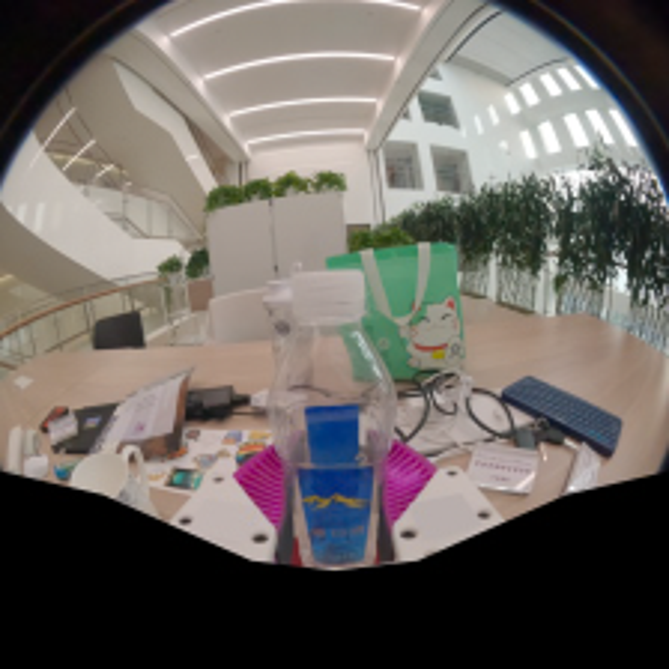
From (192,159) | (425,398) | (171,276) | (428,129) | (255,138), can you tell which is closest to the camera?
(425,398)

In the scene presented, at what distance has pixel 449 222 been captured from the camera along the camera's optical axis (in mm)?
3308

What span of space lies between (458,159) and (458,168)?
20.9 centimetres

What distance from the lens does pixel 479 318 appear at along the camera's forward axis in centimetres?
261.7

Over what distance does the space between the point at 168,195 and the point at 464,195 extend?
17.147 ft

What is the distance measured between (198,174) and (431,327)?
210.69 inches

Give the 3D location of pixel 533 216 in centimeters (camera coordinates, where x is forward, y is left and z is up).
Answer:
(180.8, -195.5, 115.7)

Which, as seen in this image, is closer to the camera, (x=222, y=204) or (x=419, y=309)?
(x=419, y=309)

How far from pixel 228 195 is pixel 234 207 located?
0.677ft

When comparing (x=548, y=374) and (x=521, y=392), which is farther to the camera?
(x=548, y=374)

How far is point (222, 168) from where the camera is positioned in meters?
5.42

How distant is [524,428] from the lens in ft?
0.91

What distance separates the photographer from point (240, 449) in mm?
321

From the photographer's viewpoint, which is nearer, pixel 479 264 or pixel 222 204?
pixel 222 204

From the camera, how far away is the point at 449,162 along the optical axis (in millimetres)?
4128

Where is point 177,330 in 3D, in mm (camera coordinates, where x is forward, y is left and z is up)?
(3255, 2275, 44)

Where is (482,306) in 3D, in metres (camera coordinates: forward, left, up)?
(2.776, -1.755, 0.323)

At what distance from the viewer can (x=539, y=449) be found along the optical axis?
0.23 metres

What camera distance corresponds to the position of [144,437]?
0.998 feet

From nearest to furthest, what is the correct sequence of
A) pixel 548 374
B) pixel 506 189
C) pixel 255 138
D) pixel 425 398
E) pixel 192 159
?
pixel 425 398
pixel 548 374
pixel 506 189
pixel 192 159
pixel 255 138

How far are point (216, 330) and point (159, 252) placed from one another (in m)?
4.48

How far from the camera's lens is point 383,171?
17.279 feet

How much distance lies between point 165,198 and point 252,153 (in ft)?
9.93
